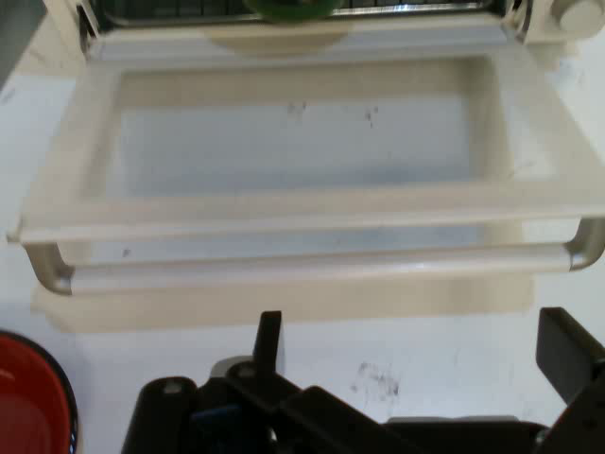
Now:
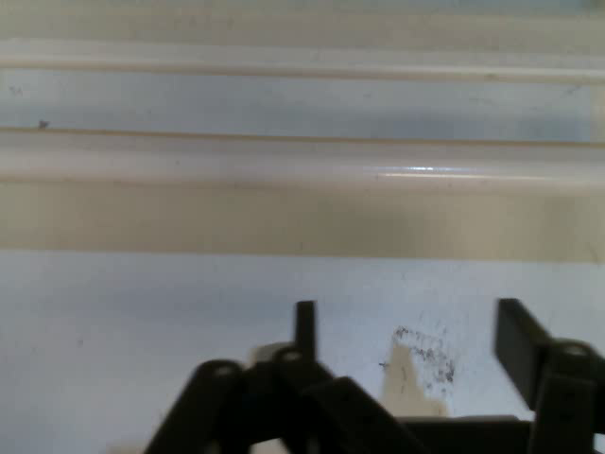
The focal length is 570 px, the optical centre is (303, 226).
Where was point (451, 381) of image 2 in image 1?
[396, 395]
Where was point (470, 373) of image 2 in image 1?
[408, 389]
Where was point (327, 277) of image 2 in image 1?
[315, 334]
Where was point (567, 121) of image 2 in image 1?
[462, 224]
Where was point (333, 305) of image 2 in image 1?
[320, 352]
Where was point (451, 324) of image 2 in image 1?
[395, 359]
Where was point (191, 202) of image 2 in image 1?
[227, 292]
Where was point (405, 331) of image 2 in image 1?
[366, 365]
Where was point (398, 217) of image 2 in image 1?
[358, 292]
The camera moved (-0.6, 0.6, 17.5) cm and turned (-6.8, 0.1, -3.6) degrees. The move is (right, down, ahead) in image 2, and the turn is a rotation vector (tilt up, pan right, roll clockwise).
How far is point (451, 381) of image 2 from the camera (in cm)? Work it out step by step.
Same point in image 1: (396, 395)
Lens distortion: small
With the camera's turn undone = (396, 395) rotated by (6.8, -0.1, 3.6) degrees = (384, 329)
Parallax in x = 384 - 451 = -67 px
Pixels from centre = 384 - 303 = 81 px
Depth = (focal length * move right - pixels from centre * move ahead) / parallax = (570 * (-0.6) - 81 * 17.5) / (-67) = (-342 - 1417.5) / (-67) = -1759.5 / (-67) = 26.3 cm
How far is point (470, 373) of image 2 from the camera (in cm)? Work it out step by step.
Same point in image 1: (408, 389)
Lens distortion: small
With the camera's turn undone = (408, 389) rotated by (6.8, -0.1, 3.6) degrees = (396, 324)
Parallax in x = 396 - 470 = -74 px
Pixels from centre = 396 - 303 = 93 px
Depth = (focal length * move right - pixels from centre * move ahead) / parallax = (570 * (-0.6) - 93 * 17.5) / (-74) = (-342 - 1627.5) / (-74) = -1969.5 / (-74) = 26.6 cm
